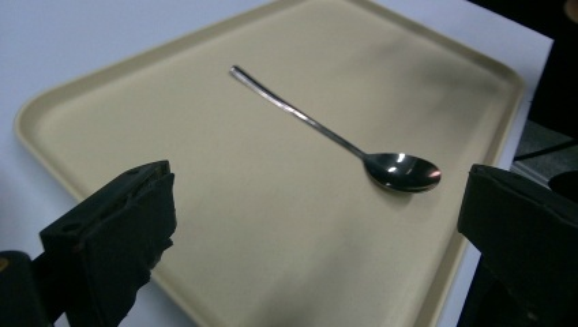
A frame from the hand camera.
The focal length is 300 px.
Please tell me the depth of point column 344, row 173 as seen from the camera.
8.1 inches
Who is nearer to the camera, point column 135, row 74 or point column 183, row 206?
Point column 183, row 206
what depth is the spoon at column 341, row 139 at
If it isn't there, say missing.
8.8 inches
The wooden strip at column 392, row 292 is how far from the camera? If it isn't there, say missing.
missing
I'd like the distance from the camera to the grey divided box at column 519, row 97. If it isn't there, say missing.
missing
